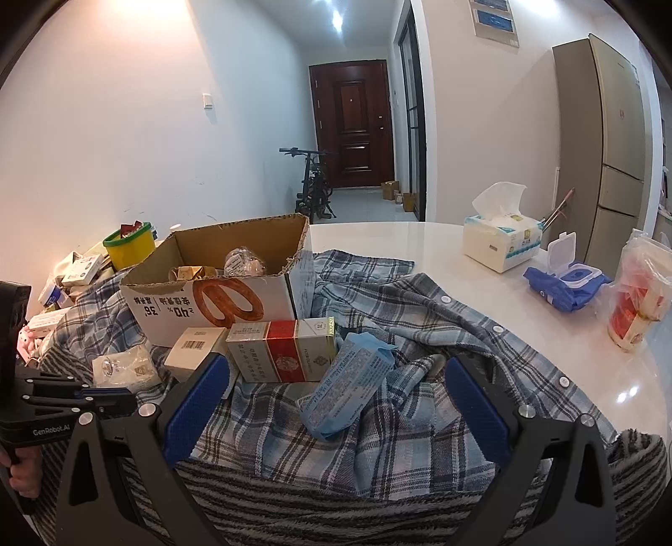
The picture puts the surface at column 354, row 460 at a depth of 5.4 inches.
The picture puts the surface at column 214, row 149 at a depth of 48.1 inches.
The surface at column 354, row 460 and the surface at column 214, row 149 sit about 61.1 inches from each other.
The depth at the surface at column 407, row 255 is 16.1 inches.
The depth of the surface at column 386, row 210 minus the depth of the surface at column 276, row 366 comes out to 109.8 inches.
Seen from the camera, the surface at column 524, row 164 lies at a depth of 47.4 inches.
